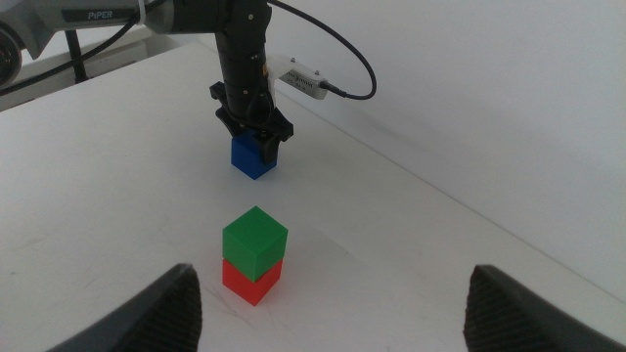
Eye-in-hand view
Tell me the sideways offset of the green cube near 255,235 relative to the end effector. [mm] 69 mm left
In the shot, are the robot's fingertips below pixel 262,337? no
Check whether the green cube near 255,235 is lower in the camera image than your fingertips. no
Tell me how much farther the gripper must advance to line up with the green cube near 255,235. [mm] 314 mm
